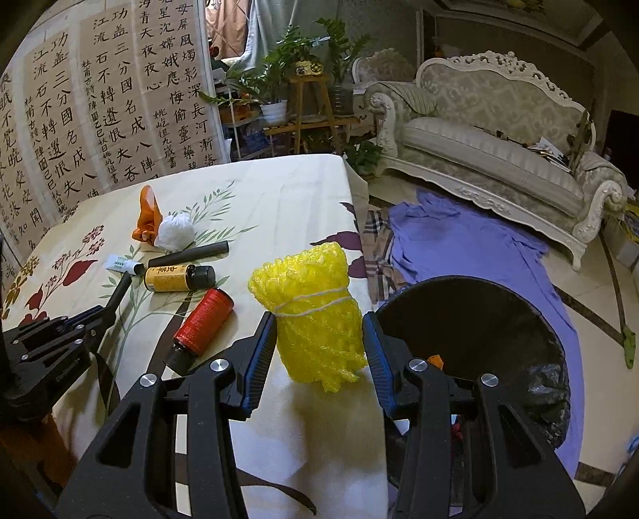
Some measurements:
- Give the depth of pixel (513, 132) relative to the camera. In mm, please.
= 1233
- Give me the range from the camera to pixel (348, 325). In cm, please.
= 11.5
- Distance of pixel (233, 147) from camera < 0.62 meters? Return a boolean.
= false
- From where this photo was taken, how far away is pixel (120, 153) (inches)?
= 29.2
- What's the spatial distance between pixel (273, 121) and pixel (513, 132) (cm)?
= 171.1
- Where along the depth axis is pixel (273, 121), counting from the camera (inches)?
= 47.4
